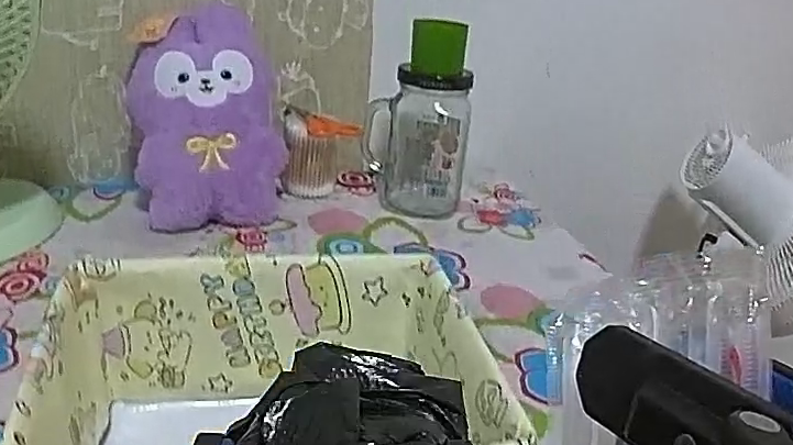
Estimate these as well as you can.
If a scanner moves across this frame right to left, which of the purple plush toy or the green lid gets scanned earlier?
The green lid.
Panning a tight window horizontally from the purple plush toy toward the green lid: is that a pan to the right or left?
Right.
